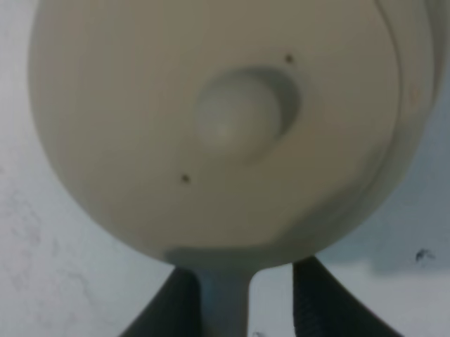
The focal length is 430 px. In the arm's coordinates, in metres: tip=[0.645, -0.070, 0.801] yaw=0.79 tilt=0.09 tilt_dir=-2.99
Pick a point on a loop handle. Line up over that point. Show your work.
Loop handle: at (225, 302)
Where the gripper would land: (235, 275)
Error right in the picture ≈ -0.002 m
Error up in the picture ≈ 0.006 m, after correcting for the viewing angle (in raw pixels, the point is below the landing spot)
Picture right, in the arm's axes = (cos(yaw), sin(yaw)) = (cos(0.79), sin(0.79)) = (0.704, 0.710)
Picture up, in the arm's axes = (-sin(yaw), cos(yaw)) = (-0.710, 0.704)
Move = error right × picture right + error up × picture up = -0.002 × (0.704, 0.710) + 0.006 × (-0.710, 0.704) = (-0.006, 0.003) m
Target = tip + move = (0.645, -0.070) + (-0.006, 0.003) = (0.639, -0.067) m
Length of the move = √((-0.006)² + 0.003²) = 0.007 m
Lined up already (within 0.02 m)? 0.007 < 0.02, so yes
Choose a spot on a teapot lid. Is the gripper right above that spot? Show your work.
Teapot lid: at (225, 119)
Where the gripper would land: (235, 275)
Error right in the picture ≈ -0.003 m
Error up in the picture ≈ 0.051 m
Picture right, in the arm's axes = (cos(yaw), sin(yaw)) = (cos(0.79), sin(0.79)) = (0.704, 0.710)
Picture up, in the arm's axes = (-sin(yaw), cos(yaw)) = (-0.710, 0.704)
Move = error right × picture right + error up × picture up = -0.003 × (0.704, 0.710) + 0.051 × (-0.710, 0.704) = (-0.038, 0.034) m
Target = tip + move = (0.645, -0.070) + (-0.038, 0.034) = (0.607, -0.036) m
Length of the move = √((-0.038)² + 0.034²) = 0.051 m
Lined up (within 0.02 m)? 0.051 ≥ 0.02, so no
